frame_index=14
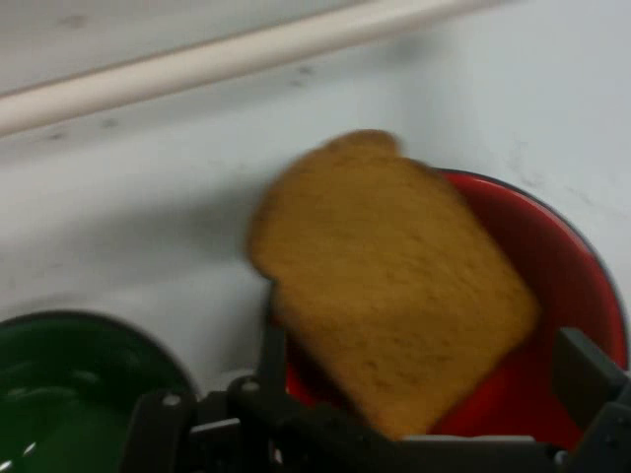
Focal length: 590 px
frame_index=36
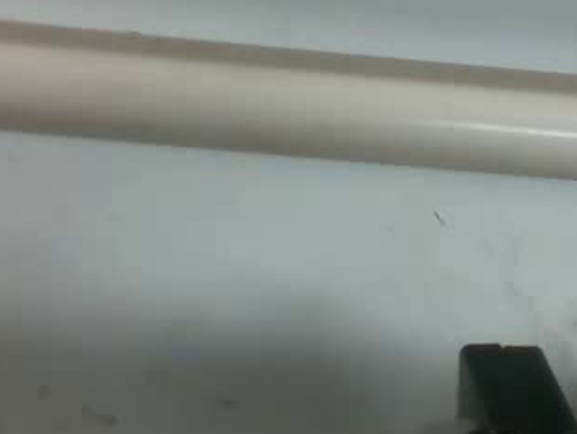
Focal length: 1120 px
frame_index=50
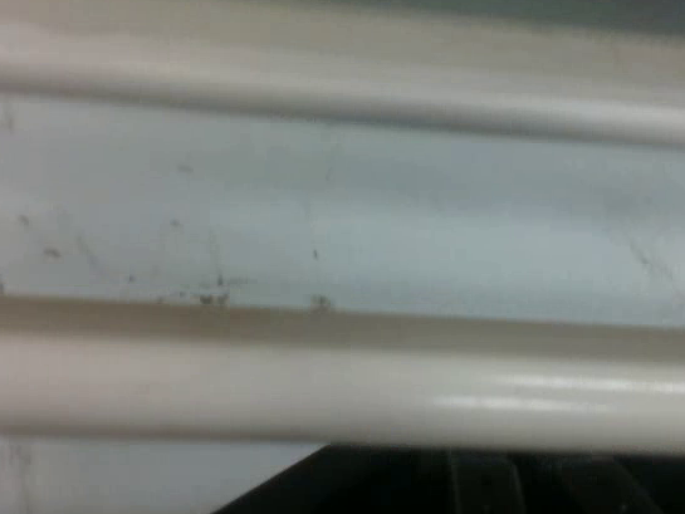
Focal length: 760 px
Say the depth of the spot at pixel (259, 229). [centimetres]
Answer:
25.7 centimeters.
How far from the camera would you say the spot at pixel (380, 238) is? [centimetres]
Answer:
26.1 centimeters.
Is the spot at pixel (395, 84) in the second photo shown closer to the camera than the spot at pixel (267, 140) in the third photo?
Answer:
Yes.
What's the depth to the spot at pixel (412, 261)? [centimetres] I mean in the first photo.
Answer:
26.8 centimeters.
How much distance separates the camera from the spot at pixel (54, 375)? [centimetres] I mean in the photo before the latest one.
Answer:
28.7 centimeters.
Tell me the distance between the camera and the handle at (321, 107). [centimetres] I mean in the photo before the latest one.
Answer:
19.7 centimeters.
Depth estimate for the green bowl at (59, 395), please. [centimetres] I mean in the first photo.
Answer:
33.0 centimeters.
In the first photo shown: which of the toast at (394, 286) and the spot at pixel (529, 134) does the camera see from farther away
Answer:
The spot at pixel (529, 134).
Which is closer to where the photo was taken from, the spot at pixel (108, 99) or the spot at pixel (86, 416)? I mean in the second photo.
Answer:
The spot at pixel (108, 99).
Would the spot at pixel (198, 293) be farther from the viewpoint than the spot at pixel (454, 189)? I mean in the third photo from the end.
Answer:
Yes.
